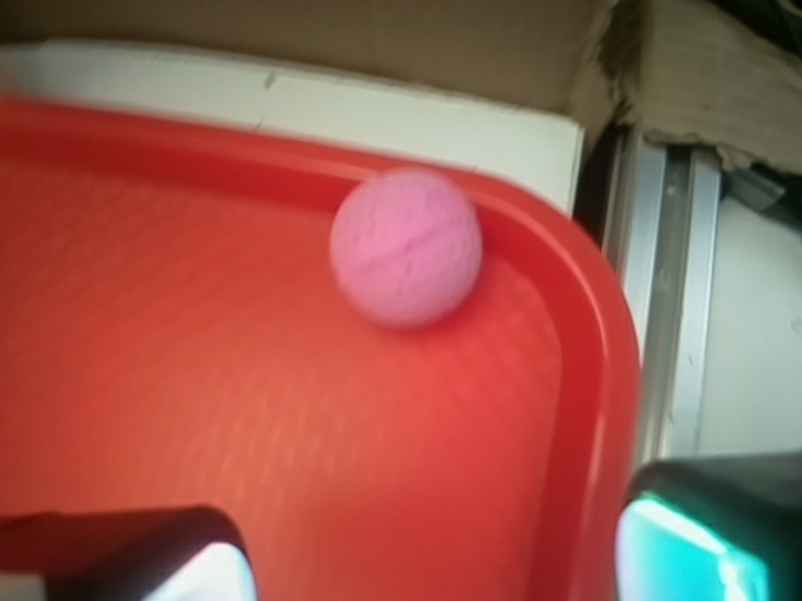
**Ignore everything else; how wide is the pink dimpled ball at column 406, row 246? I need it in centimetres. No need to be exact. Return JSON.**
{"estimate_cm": 4}

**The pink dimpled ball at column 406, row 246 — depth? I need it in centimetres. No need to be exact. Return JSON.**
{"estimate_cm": 12}

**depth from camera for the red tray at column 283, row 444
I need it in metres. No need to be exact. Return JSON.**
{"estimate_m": 0.15}

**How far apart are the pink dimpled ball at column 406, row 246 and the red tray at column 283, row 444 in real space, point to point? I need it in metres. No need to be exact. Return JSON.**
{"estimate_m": 0.07}

